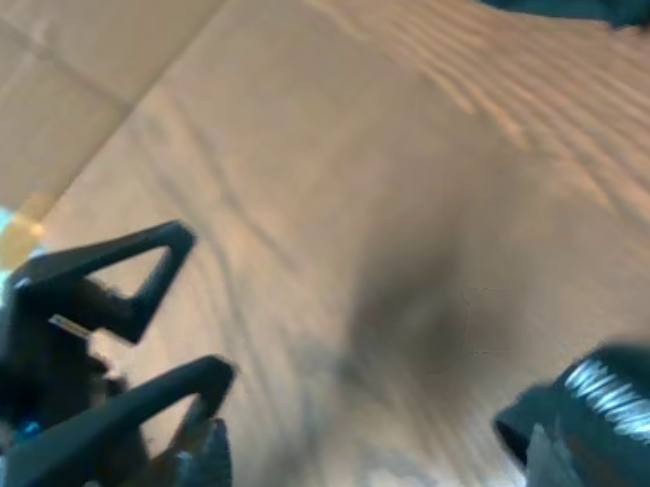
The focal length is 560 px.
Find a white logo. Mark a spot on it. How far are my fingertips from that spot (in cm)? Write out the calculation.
Where the fingertips would meet: at (380, 465), depth ~ 9.5 cm
White logo: at (647, 423), depth ~ 25.5 cm
Forward = object depth - fingertip depth = 25.5 - 9.5 = 16.0 cm
Right of the fingertips ~ 12.2 cm
Down from the fingertips ~ 4.0 cm
Total distance = sqrt(forward**2 + right**2 + down**2) = sqrt(16.0**2 + 12.2**2 + 4.0**2) = 20.5 cm
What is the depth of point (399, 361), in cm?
37.2
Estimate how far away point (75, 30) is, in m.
0.66
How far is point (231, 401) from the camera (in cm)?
44.2
